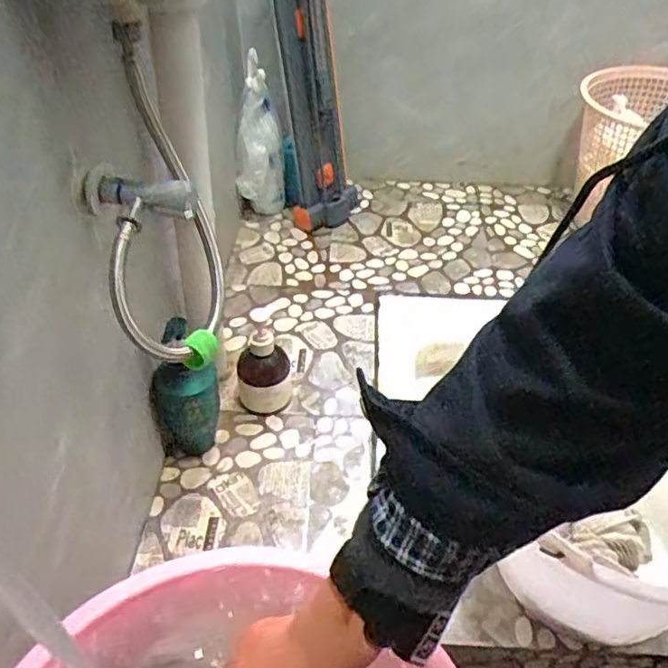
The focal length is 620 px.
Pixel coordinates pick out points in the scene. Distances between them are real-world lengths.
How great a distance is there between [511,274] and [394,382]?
0.31 m

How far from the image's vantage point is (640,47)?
1.17 m

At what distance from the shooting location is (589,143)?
3.739ft

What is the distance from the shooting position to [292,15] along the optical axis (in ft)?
3.40

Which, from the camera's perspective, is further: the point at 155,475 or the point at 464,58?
the point at 464,58

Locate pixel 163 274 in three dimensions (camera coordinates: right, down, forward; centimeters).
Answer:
(-19.9, -7.0, 72.0)

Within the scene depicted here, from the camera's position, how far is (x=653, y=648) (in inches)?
24.80

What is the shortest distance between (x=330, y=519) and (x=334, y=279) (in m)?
0.47

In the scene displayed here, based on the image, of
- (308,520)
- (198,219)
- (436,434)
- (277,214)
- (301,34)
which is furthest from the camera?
(277,214)

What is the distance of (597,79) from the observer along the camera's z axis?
3.639 feet

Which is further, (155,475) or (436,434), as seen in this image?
(155,475)

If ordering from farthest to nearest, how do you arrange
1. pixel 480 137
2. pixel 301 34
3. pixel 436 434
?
pixel 480 137, pixel 301 34, pixel 436 434

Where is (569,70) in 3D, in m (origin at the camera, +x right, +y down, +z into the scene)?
(0.442, -0.497, 1.159)

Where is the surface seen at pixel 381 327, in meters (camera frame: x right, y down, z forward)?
(0.077, -0.010, 0.990)

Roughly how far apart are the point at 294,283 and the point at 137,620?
680 millimetres

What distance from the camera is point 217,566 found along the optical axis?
484 mm

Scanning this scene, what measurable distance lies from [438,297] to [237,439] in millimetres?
437

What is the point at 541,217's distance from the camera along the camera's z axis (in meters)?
1.25

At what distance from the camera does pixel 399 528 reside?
334 mm

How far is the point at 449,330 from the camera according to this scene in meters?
1.01

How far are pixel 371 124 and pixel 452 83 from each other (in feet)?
0.72

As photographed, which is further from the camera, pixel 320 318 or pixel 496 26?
pixel 496 26

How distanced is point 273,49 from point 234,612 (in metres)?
0.97
